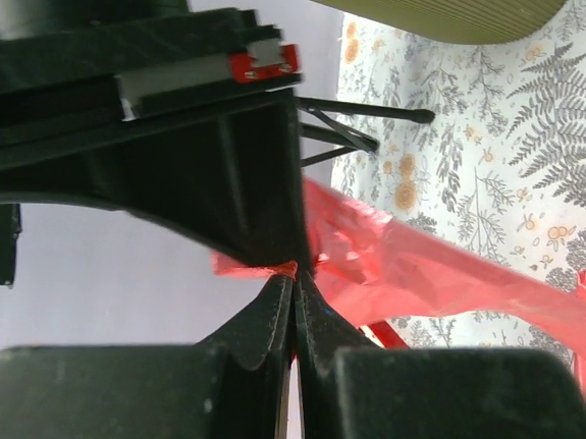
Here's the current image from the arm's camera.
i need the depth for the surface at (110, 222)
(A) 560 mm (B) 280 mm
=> (A)
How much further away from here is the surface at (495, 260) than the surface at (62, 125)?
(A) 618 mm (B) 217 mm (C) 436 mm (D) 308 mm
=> (D)
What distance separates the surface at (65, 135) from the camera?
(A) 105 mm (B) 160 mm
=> (A)
